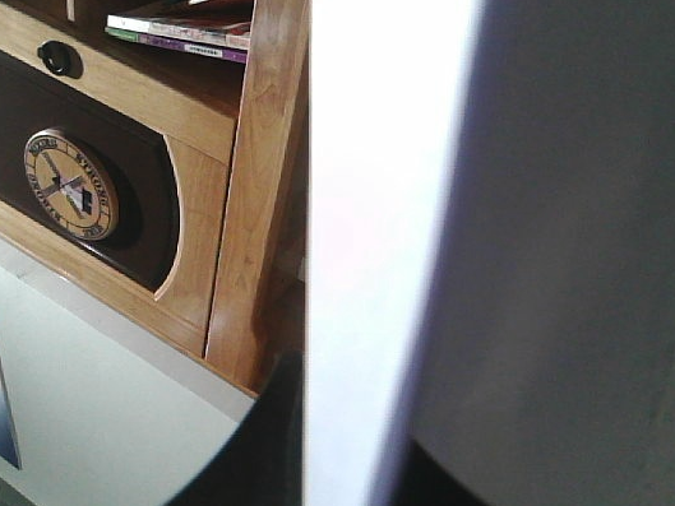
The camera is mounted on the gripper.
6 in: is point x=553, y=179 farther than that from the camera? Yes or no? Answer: Yes.
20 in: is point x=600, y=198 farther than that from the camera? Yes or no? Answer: No.
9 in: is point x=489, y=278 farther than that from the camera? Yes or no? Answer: Yes.
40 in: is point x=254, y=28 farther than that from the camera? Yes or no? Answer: No.
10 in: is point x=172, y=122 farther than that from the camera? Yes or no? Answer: Yes.
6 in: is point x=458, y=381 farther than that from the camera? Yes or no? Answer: Yes.
